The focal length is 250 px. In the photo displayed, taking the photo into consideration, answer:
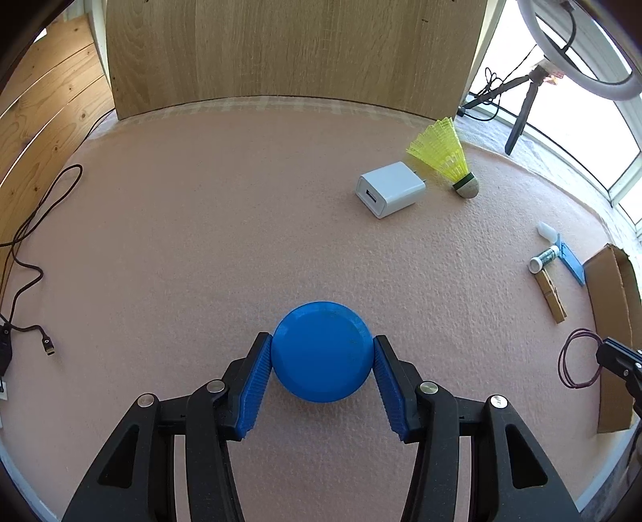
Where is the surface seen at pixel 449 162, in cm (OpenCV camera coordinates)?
(12.1, -10.6, 19.6)

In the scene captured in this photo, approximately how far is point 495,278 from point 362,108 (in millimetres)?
263

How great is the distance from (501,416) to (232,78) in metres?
0.409

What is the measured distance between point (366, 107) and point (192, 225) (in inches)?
10.68

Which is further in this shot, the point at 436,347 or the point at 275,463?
the point at 436,347

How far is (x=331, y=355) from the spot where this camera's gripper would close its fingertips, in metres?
0.022

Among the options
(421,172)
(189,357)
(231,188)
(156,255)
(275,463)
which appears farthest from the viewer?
(421,172)

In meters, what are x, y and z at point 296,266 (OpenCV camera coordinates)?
(-0.018, -0.004, 0.165)

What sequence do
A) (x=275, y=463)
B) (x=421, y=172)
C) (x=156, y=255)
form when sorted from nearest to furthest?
(x=275, y=463) < (x=156, y=255) < (x=421, y=172)

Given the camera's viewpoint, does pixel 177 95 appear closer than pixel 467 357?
No

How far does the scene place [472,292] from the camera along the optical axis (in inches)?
6.69

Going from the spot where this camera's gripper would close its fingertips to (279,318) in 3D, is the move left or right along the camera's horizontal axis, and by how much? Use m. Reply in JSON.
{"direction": "left", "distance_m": 0.026}

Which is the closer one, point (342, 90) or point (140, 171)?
point (140, 171)

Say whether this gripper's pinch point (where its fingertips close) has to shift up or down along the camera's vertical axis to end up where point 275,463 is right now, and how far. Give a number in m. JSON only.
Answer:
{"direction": "down", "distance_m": 0.075}

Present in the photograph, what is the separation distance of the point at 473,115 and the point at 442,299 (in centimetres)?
42.1

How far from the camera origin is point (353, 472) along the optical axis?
111 mm

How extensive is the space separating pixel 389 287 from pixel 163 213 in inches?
7.54

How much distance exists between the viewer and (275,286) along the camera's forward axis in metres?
0.158

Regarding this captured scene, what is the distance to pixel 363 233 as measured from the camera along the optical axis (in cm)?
18.2

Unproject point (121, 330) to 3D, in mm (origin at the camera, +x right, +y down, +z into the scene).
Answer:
(-144, 41, 130)

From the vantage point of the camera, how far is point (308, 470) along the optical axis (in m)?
0.110

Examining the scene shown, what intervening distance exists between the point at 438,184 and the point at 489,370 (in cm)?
17.9

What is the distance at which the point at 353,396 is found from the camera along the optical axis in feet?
0.434

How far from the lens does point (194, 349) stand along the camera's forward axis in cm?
13.4

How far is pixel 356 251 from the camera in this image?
174mm

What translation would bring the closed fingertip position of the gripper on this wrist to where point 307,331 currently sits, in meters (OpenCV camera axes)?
(-0.007, -0.008, -0.018)

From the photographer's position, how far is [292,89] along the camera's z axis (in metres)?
0.266
